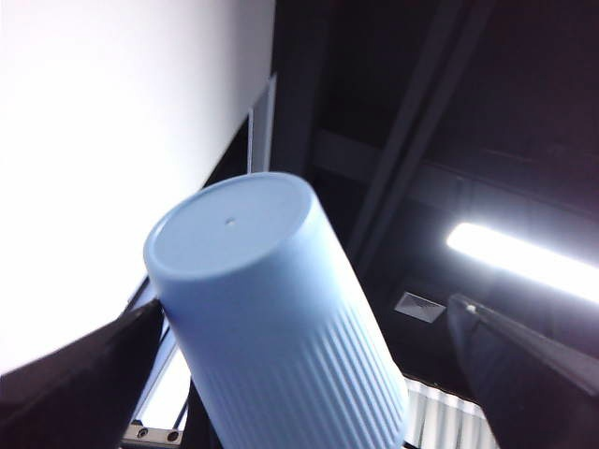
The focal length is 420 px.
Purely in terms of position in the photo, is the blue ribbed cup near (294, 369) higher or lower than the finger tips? lower
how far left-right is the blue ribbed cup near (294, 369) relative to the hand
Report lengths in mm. 3 to the left
